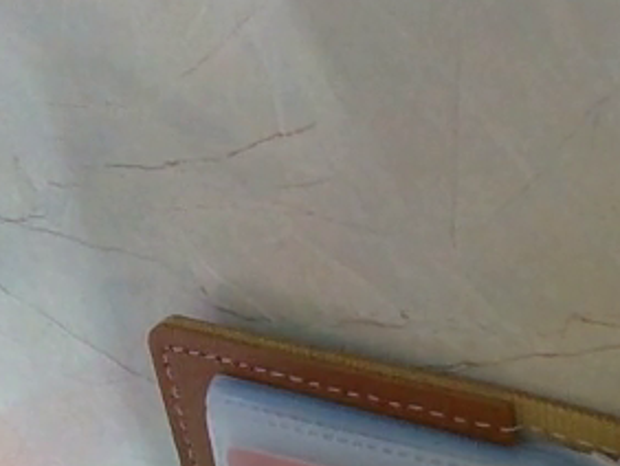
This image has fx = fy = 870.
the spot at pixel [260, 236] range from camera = 12 centimetres
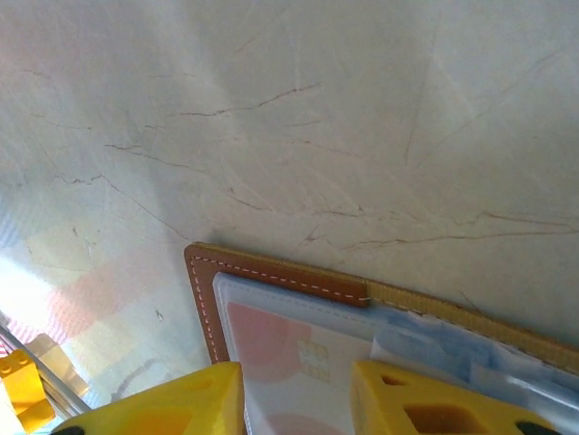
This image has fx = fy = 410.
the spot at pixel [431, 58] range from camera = 6 centimetres
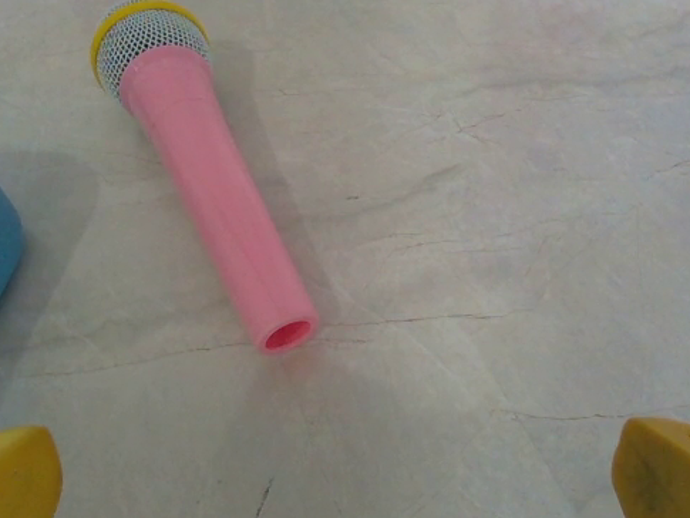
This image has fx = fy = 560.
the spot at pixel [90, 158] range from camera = 25 centimetres
